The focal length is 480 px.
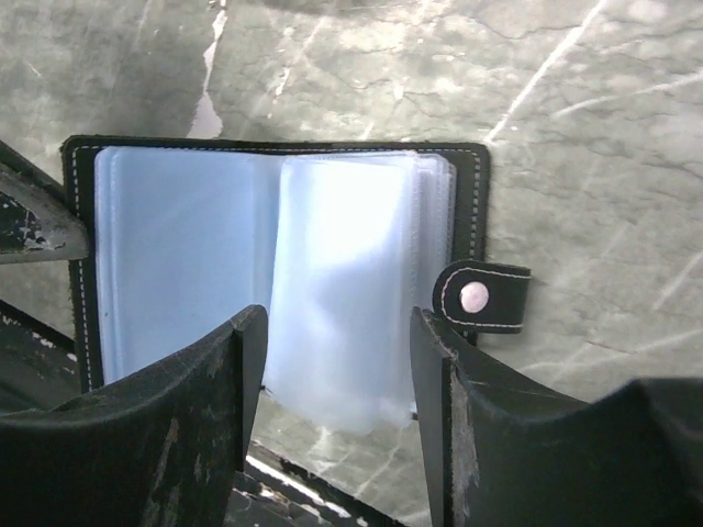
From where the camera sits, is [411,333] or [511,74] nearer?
[411,333]

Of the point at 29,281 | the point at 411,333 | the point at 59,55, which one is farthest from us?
the point at 29,281

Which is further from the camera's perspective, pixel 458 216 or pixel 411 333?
pixel 458 216

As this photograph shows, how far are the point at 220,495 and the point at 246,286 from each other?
3.67 inches

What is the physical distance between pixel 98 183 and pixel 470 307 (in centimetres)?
13.0

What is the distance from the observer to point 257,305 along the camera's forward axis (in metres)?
0.15

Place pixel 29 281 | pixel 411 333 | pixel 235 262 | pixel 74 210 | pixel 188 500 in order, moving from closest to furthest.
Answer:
1. pixel 188 500
2. pixel 411 333
3. pixel 74 210
4. pixel 235 262
5. pixel 29 281

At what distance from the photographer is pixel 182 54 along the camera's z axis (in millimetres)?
205

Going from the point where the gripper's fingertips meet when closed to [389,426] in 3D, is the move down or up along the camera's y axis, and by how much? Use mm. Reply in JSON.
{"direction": "down", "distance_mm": 48}

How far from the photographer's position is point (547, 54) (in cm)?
15.5

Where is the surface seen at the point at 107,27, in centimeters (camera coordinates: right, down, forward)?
(-11.3, -10.9, 21.8)

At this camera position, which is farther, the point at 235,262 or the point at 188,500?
the point at 235,262

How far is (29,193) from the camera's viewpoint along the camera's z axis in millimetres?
146

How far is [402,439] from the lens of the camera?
0.19 meters

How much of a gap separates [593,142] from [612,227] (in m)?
0.03

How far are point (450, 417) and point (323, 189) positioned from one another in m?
0.10

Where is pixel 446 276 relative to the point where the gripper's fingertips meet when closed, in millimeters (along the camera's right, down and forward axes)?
(36, -14, 11)

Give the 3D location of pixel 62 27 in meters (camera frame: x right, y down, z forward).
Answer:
(-0.139, -0.113, 0.228)

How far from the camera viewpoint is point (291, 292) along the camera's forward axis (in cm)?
17.7

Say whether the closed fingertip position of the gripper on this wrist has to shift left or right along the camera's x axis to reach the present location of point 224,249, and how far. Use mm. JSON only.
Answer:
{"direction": "left", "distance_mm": 43}

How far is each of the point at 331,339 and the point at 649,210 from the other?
0.374 ft

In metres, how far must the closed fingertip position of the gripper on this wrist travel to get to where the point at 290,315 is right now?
0.03

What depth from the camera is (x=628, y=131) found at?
15.0 cm

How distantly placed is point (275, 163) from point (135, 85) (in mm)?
91

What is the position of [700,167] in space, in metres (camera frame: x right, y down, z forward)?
(0.107, -0.030, 0.144)

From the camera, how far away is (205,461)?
91mm

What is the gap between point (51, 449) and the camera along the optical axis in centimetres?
4.6
